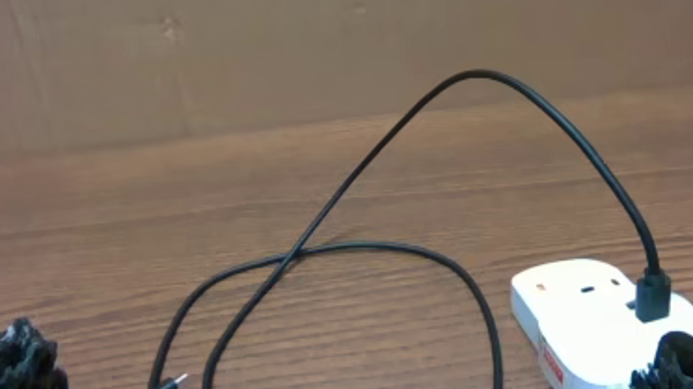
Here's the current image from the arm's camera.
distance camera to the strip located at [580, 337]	26.7 centimetres
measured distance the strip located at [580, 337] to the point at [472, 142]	30.9 centimetres
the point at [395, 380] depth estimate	33.1 centimetres
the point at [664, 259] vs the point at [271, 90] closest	The point at [664, 259]
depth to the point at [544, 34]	59.2 centimetres
